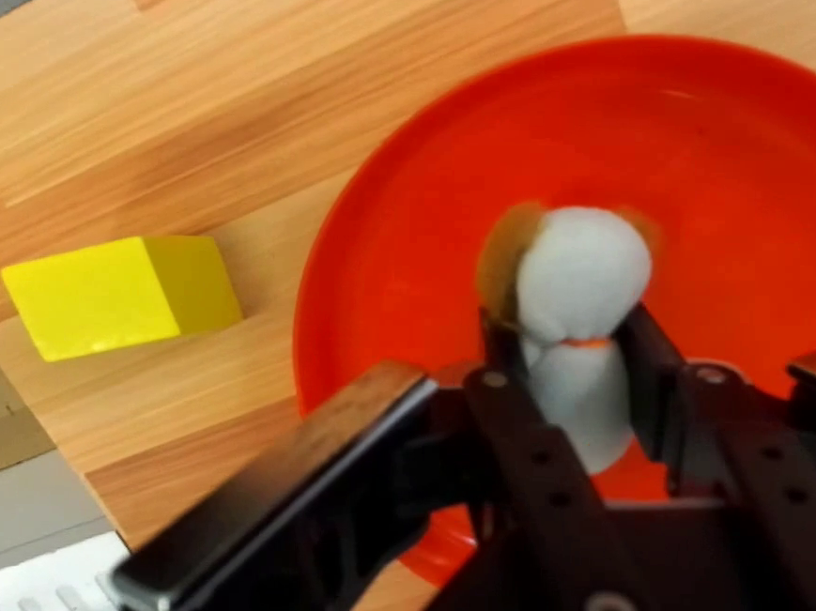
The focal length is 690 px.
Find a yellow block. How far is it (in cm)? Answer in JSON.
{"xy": [99, 301], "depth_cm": 18.0}
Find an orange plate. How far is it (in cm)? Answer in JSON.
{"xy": [801, 217], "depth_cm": 19.0}
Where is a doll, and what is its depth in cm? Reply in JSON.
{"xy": [584, 275], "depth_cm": 15.5}
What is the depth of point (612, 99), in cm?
18.5
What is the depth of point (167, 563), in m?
0.08
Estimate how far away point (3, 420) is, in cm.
35.8
